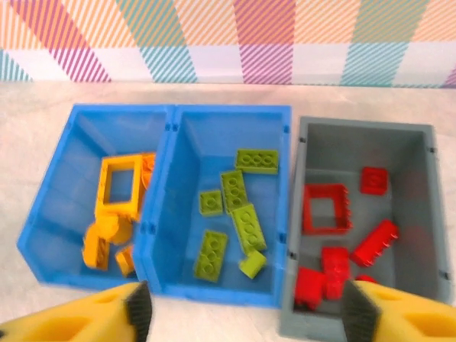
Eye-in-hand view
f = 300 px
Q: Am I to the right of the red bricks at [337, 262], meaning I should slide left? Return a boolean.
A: false
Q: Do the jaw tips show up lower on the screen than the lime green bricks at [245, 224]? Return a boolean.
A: true
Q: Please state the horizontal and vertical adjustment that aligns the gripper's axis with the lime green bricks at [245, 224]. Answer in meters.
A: 0.003 to the right / 0.155 down
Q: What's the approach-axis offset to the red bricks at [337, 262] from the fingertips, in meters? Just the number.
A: 0.229
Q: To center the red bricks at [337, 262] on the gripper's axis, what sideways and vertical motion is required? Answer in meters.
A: 0.119 to the right / 0.185 down
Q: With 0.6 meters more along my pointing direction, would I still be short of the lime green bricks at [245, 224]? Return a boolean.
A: false
